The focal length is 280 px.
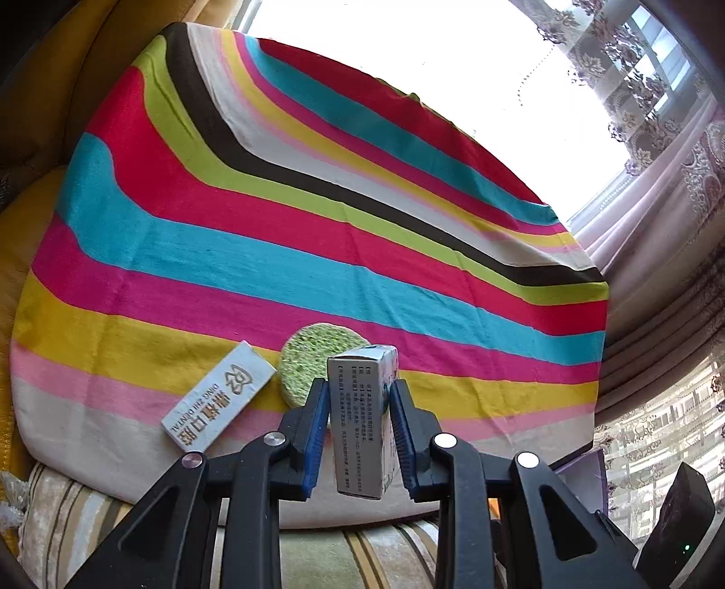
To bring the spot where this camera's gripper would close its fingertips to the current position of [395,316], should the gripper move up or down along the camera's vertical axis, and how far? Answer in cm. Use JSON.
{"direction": "up", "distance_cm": 3.2}

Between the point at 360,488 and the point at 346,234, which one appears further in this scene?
the point at 346,234

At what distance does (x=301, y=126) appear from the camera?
37.1cm

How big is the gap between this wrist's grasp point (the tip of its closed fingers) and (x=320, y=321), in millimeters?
105

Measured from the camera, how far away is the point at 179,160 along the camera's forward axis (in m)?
0.209

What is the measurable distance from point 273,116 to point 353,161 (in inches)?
6.14

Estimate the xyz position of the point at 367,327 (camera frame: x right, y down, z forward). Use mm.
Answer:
(9, 12, 247)

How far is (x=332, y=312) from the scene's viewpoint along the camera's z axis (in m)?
0.238

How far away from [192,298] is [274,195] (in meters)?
0.162

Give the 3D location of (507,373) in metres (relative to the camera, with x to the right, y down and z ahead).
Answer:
(0.193, 0.076, 0.317)

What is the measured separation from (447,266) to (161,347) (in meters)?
0.353

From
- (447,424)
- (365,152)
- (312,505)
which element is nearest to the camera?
(312,505)

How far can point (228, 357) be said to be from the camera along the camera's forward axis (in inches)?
6.28

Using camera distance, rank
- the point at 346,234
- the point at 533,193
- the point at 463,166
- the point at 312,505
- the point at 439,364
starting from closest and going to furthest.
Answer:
the point at 312,505
the point at 439,364
the point at 346,234
the point at 463,166
the point at 533,193

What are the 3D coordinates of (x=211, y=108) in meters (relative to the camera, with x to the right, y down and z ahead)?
(-0.165, -0.233, 0.220)

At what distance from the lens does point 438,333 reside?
0.289 meters

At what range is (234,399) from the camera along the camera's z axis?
14.8 centimetres

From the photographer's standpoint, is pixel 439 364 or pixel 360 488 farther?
pixel 439 364

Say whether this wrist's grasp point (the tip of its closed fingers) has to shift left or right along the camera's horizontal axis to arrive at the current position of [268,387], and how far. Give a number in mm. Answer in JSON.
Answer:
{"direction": "left", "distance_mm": 60}

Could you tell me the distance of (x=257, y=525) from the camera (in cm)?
4.4

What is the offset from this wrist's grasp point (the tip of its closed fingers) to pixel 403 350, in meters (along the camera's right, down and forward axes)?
(0.042, -0.001, 0.122)

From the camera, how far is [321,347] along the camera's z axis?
0.197 metres

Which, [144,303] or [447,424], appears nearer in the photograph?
[144,303]

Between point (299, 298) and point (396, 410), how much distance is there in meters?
0.153

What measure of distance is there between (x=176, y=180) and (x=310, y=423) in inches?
10.52

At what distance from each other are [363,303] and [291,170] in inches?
8.37

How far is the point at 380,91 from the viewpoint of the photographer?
1.292 feet
